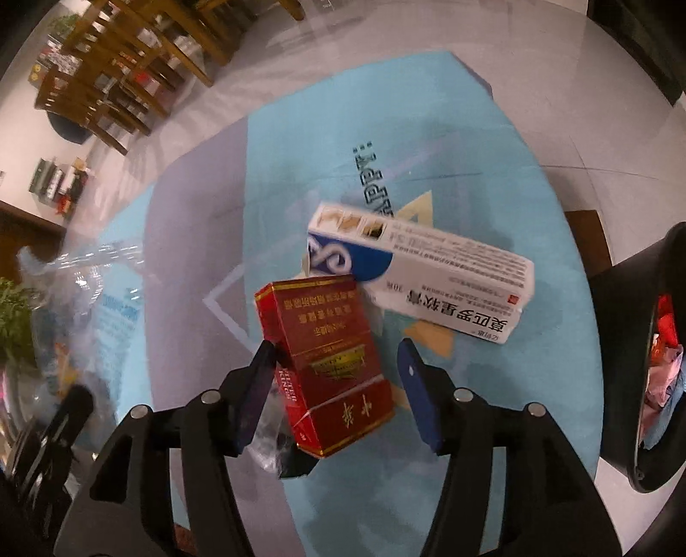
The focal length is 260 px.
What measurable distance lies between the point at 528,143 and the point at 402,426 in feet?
2.176

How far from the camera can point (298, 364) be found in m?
0.123

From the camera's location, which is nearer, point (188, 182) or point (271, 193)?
point (271, 193)

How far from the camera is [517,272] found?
4.91 inches

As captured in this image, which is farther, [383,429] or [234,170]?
[234,170]

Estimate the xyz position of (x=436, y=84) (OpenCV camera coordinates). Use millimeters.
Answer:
(92, -186, 191)

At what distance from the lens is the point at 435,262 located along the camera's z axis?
0.138m

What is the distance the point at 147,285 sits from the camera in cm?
26.1

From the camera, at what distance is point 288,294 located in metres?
0.132

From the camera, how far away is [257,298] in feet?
0.446

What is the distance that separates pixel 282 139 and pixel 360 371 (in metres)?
0.220

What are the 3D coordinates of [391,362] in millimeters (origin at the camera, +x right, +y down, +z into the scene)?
(33, 54, 163)

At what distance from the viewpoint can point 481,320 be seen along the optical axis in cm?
13.9

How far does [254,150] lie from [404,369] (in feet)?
0.812

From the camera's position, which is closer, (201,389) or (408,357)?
(408,357)

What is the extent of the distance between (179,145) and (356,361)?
4.105 feet

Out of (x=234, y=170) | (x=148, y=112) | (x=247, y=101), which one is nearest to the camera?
(x=234, y=170)

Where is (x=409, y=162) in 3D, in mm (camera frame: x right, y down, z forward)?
(53, -89, 183)

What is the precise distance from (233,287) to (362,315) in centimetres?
12.2

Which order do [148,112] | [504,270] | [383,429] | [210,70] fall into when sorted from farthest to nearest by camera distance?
[148,112]
[210,70]
[383,429]
[504,270]

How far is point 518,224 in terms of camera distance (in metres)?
0.149

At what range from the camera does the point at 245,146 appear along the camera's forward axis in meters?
0.248

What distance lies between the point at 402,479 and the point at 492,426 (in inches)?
4.91
